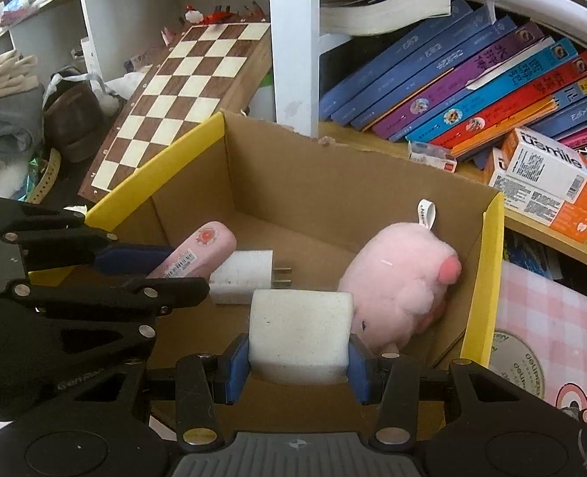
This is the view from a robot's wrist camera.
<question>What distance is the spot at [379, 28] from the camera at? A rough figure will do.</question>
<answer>about 252 mm</answer>
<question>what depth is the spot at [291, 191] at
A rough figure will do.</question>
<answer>about 288 mm</answer>
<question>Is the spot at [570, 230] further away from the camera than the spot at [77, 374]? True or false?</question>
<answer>true</answer>
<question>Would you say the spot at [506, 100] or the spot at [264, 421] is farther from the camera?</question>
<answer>the spot at [506, 100]</answer>
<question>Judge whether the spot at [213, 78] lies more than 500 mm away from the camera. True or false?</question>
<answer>false</answer>
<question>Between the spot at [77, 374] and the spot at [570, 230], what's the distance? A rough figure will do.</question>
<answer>about 418 mm</answer>
